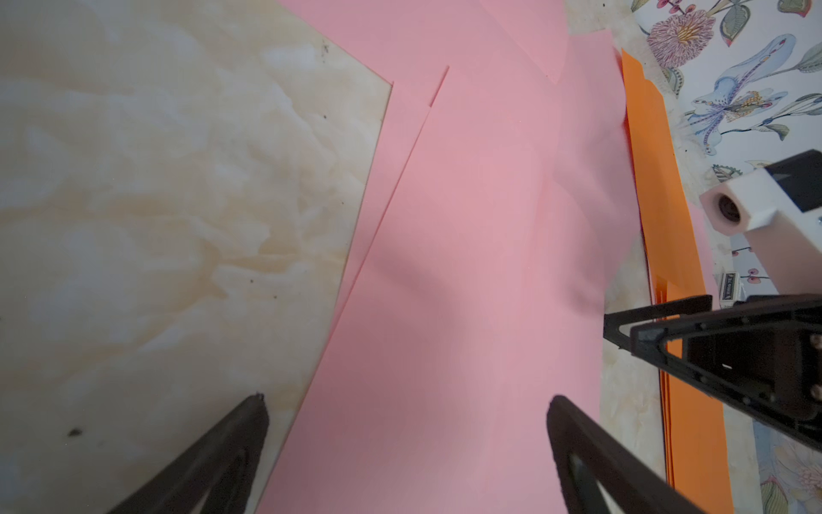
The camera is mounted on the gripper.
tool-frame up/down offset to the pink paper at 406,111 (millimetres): 81 up
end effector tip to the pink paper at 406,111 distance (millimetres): 131
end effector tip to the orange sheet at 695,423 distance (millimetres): 419
